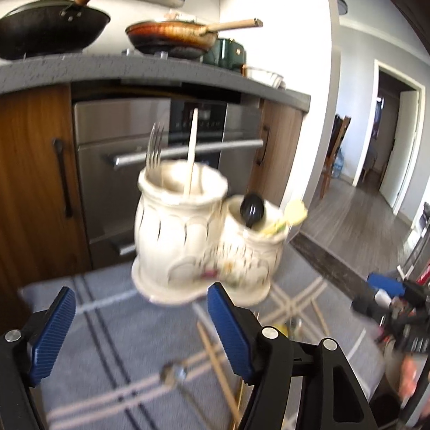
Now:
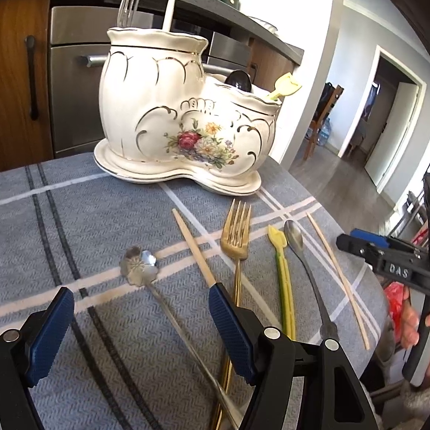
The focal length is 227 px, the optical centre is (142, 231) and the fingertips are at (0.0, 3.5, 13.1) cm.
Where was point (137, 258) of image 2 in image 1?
[171, 368]
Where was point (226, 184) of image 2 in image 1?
[241, 298]
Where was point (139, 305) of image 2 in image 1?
[172, 399]
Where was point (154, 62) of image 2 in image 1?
[182, 226]
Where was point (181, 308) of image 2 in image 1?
[201, 399]
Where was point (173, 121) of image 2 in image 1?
[198, 266]
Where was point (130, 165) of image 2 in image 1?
[162, 289]
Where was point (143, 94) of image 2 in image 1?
[174, 250]
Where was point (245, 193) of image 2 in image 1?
[255, 302]
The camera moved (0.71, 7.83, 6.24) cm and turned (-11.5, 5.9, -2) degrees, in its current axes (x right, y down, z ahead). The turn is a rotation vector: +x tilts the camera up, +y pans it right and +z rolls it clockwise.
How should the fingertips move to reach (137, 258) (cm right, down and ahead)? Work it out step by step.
Same point in image 1: (171, 368)
Lens distortion: too large to triangulate
Depth by eye ≈ 17.0 cm
Right of the camera = (x - centre x) · depth / focal length = (137 - 142) · 17.0 / 227 = -0.4 cm
Down from the camera = (y - centre y) · depth / focal length = (258 - 231) · 17.0 / 227 = 2.0 cm
Offset = (right, down, depth) - fingertips = (-0.4, 2.0, 17.0) - (0.0, 3.5, 13.1) = (-0.4, -1.5, 3.9) cm
Would the fingertips close on that exact spot? no
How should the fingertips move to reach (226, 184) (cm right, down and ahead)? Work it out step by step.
Same point in image 1: (241, 298)
Lens distortion: too large to triangulate
Depth by eye ≈ 21.3 cm
Right of the camera ≈ 8.5 cm
Down from the camera ≈ -4.7 cm
Offset = (right, down, depth) - fingertips = (8.5, -4.7, 21.3) - (0.0, 3.5, 13.1) = (8.5, -8.2, 8.2) cm
Would the fingertips close on that exact spot? no
